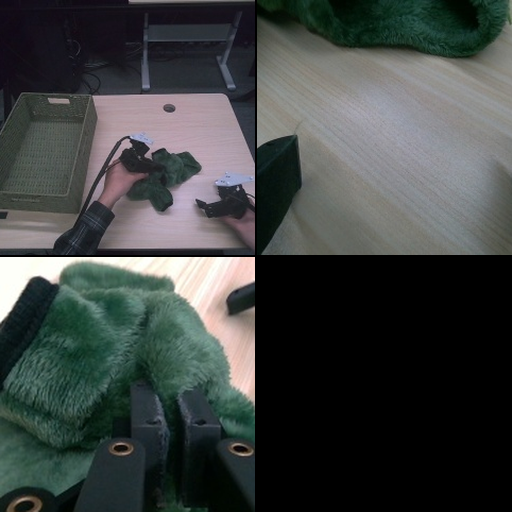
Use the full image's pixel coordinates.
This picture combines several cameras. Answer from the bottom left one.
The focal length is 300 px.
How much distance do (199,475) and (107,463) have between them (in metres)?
0.028

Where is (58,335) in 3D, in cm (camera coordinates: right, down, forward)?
(-2.5, -1.7, 10.7)

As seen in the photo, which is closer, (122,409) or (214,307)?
(122,409)

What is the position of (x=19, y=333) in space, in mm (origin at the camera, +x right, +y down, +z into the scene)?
(-36, -17, 102)

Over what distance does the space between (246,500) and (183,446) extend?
26mm

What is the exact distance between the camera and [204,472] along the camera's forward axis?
0.078 m

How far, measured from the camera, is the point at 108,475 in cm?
6.2

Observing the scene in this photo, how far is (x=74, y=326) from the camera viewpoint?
0.108 m

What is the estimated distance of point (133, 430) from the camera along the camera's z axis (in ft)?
0.258

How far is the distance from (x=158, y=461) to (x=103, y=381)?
1.43 inches

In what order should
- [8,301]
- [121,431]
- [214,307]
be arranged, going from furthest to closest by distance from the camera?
[214,307] → [8,301] → [121,431]

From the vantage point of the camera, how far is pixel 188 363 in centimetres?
9.9

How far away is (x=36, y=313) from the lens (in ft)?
0.343

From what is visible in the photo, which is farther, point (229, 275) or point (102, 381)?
point (229, 275)

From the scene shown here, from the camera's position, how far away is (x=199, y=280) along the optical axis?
10.87 inches

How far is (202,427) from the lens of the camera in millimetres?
76

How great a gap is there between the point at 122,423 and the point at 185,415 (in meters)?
0.019
